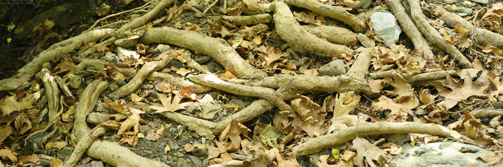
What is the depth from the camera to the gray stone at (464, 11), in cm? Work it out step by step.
Edge pixels: (454, 8), (472, 12)
True size across the view: about 24.7 cm
Size in the image = sqrt((472 - 454)^2 + (12 - 8)^2) = 18 px
Focal length: about 310 px
Distance from the camera = focal length * true size / size in the image = 310 * 24.7 / 18 = 425.4 cm
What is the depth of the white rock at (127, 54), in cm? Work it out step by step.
Edge pixels: (116, 51), (139, 58)
True size across the view: about 30.0 cm
Size in the image = sqrt((139 - 116)^2 + (58 - 51)^2) = 24 px
Distance from the camera = focal length * true size / size in the image = 310 * 30.0 / 24 = 387.5 cm
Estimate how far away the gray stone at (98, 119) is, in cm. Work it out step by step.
Edge pixels: (87, 118), (108, 118)
True size across the view: about 22.0 cm
Size in the image = 108 - 87 = 21 px
Distance from the camera = focal length * true size / size in the image = 310 * 22.0 / 21 = 324.8 cm
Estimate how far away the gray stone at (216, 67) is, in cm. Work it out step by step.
Edge pixels: (207, 68), (224, 68)
True size across the view: about 20.7 cm
Size in the image = 224 - 207 = 17 px
Distance from the camera = focal length * true size / size in the image = 310 * 20.7 / 17 = 377.5 cm
